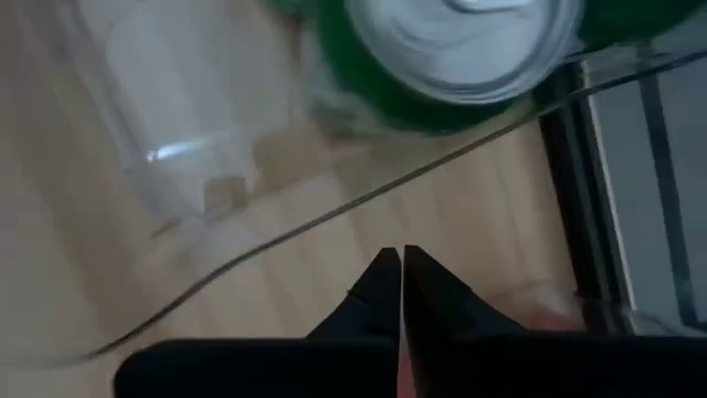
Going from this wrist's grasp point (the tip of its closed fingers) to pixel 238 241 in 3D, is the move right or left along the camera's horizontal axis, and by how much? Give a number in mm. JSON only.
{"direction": "left", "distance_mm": 77}

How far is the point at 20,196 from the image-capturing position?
0.179m

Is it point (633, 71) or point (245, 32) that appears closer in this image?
point (245, 32)

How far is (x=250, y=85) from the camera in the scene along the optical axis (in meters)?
0.192

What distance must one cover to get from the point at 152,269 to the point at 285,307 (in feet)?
0.250

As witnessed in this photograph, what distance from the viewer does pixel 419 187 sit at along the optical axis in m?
0.217

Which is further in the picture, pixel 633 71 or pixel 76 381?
pixel 633 71

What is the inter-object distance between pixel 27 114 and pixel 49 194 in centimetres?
4.0

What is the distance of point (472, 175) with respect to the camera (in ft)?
0.727

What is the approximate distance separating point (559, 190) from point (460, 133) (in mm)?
80

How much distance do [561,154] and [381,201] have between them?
0.402 ft

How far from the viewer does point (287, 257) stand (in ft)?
0.680

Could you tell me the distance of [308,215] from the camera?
20.6 cm

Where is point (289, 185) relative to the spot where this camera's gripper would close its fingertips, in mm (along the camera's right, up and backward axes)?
(-47, 27, -93)

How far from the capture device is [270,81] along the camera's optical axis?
0.633 feet

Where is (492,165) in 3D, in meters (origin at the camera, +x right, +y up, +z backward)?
(0.086, 0.022, -0.223)

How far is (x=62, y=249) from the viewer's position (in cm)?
18.5

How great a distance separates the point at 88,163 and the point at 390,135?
0.528 feet

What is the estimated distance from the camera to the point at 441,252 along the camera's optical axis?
0.737 ft

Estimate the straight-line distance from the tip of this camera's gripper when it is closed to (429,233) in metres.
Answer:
0.118

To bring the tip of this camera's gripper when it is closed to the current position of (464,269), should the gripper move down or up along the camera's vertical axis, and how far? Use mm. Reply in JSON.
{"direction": "down", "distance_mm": 25}

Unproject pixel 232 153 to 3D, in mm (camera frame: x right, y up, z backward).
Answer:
(-67, 26, -194)

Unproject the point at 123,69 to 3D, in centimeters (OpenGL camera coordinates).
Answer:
(-11.8, 6.7, -17.9)

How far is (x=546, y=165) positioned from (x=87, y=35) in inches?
10.54

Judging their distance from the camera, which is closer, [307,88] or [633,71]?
[307,88]
